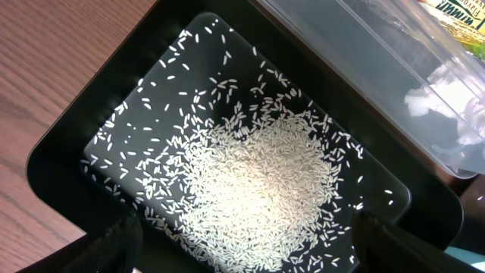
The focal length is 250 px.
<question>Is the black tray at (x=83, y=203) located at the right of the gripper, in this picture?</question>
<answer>no</answer>
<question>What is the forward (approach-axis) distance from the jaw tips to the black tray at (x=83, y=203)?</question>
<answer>2.8 in from the fingertips.</answer>
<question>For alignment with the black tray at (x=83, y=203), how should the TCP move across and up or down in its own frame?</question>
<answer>Go 4.7 in to the left and 2.1 in down.</answer>
